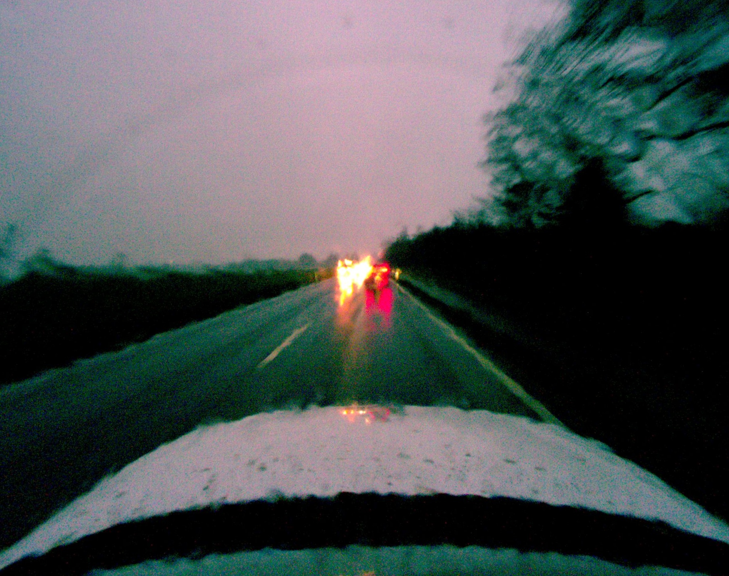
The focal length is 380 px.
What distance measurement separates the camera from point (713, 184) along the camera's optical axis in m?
10.6

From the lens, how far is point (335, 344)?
7182mm

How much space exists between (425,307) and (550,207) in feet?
19.2

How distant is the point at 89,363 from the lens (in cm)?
702

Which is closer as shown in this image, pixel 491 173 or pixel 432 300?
pixel 491 173

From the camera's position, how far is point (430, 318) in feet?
35.9

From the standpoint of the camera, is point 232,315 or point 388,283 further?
point 388,283

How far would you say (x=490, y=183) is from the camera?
14.3m

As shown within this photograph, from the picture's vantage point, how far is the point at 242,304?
1810 cm

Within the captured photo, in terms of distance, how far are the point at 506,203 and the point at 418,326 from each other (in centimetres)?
2216

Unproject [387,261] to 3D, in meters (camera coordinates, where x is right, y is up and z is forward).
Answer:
(1.58, 1.78, 25.46)

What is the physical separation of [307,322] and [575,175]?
8.70 meters

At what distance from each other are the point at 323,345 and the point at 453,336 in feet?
9.14

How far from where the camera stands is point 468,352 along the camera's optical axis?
662 cm

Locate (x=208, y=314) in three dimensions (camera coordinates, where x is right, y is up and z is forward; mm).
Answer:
(-5935, -959, 14715)

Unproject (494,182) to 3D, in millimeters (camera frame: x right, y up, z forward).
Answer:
(4983, 3964, 14211)

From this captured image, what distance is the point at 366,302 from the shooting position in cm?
2554

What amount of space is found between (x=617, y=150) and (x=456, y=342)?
563cm

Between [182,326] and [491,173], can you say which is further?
[491,173]

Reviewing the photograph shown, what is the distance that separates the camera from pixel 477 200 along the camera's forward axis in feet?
112

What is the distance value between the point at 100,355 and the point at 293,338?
404 cm

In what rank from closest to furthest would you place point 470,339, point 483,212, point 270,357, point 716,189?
point 270,357, point 470,339, point 716,189, point 483,212

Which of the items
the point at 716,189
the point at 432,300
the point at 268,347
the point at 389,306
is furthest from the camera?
the point at 389,306
